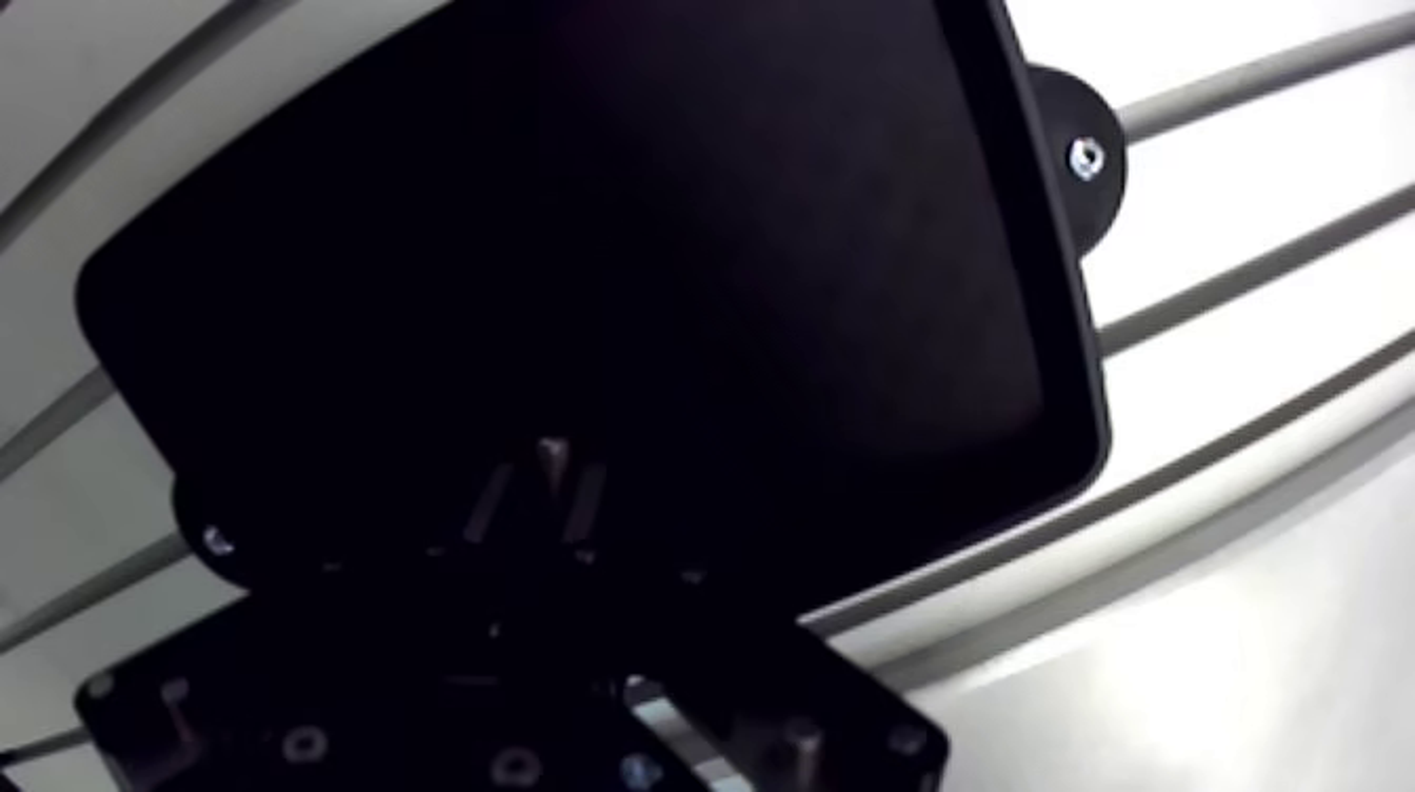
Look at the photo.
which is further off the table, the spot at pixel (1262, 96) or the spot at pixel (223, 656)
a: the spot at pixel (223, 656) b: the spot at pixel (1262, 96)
a

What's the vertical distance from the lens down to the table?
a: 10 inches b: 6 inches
b

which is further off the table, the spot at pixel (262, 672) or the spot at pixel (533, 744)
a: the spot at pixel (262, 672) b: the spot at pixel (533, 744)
b

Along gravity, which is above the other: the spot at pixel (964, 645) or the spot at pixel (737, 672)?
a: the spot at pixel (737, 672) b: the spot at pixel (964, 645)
a

